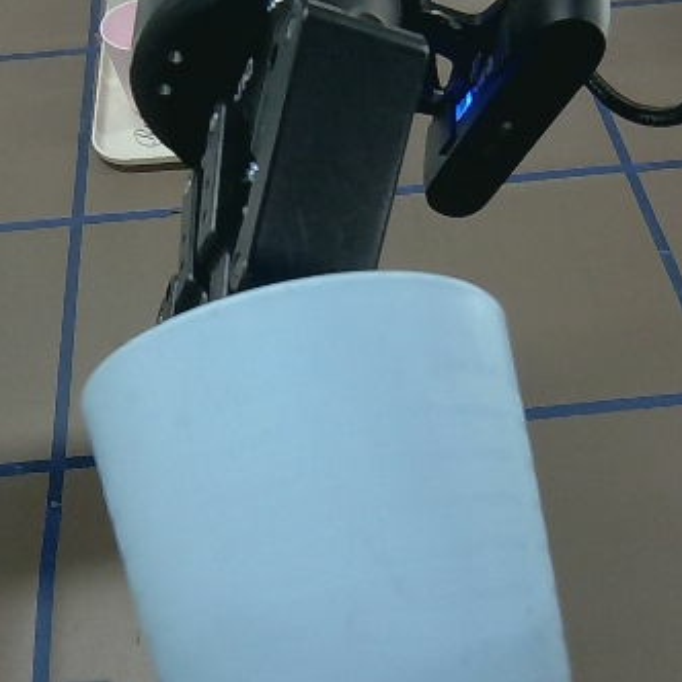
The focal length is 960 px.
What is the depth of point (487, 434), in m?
0.162
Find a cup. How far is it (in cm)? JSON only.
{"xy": [313, 444], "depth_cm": 15.0}
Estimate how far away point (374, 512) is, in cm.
14.9
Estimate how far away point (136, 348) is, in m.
0.161
